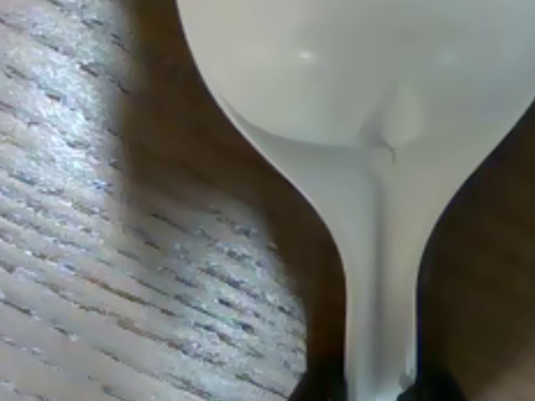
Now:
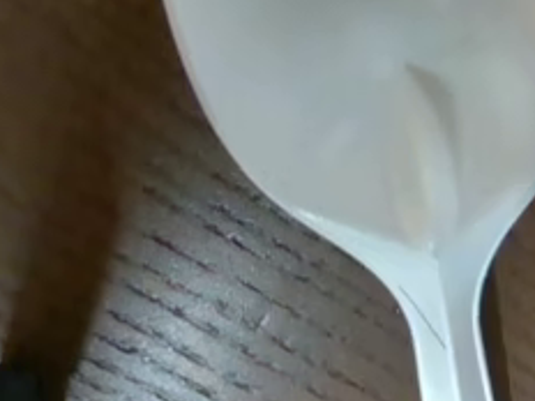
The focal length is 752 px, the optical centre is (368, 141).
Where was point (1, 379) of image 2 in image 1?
on the gripper
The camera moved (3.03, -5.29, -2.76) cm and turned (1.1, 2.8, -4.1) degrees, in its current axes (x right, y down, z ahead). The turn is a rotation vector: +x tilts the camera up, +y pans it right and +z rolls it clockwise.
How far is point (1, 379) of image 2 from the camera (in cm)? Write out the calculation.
Same point in image 1: it moves with the camera, so can't triangulate
Estimated depth ≈ 8.8 cm
